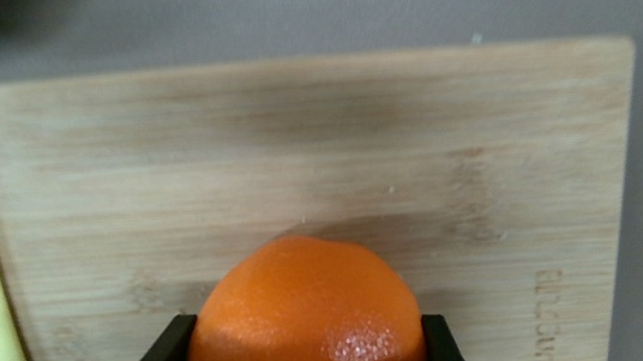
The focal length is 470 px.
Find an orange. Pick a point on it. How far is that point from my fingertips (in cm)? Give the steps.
Where the fingertips would meet: pixel (309, 332), depth ≈ 16.4 cm
Orange: pixel (306, 349), depth ≈ 12.1 cm
Forward = object depth − fingertip depth = 12.1 − 16.4 = -4.3 cm
Right of the fingertips ≈ 0.2 cm
Down from the fingertips ≈ -1.2 cm
Straight-line distance = √(forward² + right² + down²) = √((-4.3)² + 0.2² + (-1.2)²) = 4.5 cm
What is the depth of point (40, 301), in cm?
17.7
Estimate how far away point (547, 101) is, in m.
0.16
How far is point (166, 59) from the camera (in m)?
0.17
